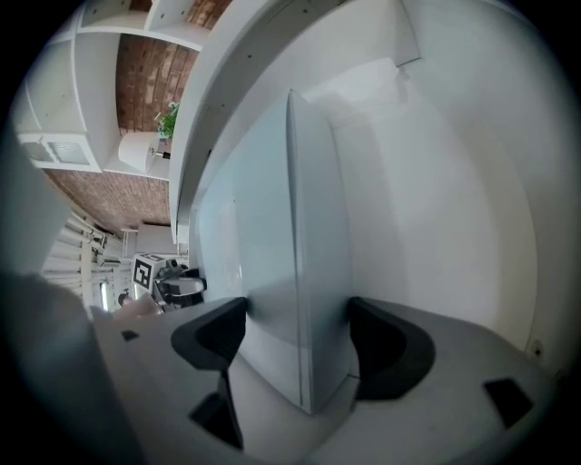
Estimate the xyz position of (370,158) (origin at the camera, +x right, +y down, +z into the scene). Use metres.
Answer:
(0.054, -0.054, 0.086)

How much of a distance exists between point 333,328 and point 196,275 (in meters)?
0.336

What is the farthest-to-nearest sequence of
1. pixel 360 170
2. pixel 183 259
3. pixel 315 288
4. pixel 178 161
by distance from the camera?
1. pixel 183 259
2. pixel 178 161
3. pixel 360 170
4. pixel 315 288

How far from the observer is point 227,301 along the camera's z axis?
7.2cm

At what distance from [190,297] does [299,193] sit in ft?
1.058

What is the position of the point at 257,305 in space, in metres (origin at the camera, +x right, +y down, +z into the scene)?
(-0.027, 0.052, 0.088)

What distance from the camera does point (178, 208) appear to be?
25.2cm

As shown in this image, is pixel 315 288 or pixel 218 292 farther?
pixel 218 292

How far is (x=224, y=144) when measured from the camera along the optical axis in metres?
0.153

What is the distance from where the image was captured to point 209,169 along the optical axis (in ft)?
0.653

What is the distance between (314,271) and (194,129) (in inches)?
6.28

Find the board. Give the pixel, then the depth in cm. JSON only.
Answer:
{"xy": [272, 226], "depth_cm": 7.6}

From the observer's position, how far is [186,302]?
230 mm

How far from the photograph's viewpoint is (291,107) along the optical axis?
0.224ft

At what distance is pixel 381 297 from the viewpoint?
81 millimetres

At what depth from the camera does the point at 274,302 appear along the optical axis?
7.5 centimetres

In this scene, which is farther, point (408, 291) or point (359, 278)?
point (359, 278)
